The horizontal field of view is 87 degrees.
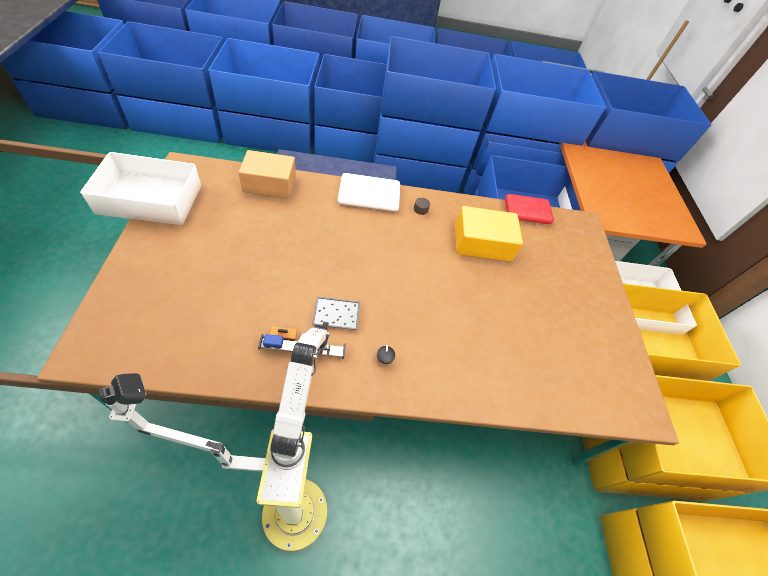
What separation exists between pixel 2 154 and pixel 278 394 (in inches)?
147.70

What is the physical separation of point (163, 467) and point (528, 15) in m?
7.266

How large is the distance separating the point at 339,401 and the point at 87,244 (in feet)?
8.587

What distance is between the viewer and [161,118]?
3.831m

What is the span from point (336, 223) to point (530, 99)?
192.5cm

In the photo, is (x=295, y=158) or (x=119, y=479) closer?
(x=119, y=479)

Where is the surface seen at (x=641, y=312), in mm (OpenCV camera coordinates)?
(1924, 183, 3016)

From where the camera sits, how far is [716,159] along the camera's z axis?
3.359 metres

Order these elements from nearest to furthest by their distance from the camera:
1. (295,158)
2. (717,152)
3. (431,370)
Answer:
(431,370) < (295,158) < (717,152)

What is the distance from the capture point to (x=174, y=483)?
7.600ft

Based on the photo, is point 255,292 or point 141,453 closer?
point 255,292

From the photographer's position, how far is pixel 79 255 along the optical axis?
3089mm

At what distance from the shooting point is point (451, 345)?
6.957ft

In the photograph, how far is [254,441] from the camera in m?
2.501

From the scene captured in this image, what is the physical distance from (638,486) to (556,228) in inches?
65.14

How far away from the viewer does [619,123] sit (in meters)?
3.293

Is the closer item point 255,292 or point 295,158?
point 255,292

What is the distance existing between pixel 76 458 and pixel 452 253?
2502 mm

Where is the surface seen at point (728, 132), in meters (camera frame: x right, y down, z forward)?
(2.797, -1.262, 3.277)

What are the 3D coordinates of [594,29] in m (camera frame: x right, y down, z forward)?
(3.130, -3.844, 6.002)

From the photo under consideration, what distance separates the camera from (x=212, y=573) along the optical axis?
83.02 inches

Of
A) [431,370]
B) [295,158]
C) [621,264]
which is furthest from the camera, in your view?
[621,264]

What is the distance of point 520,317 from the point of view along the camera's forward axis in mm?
2283
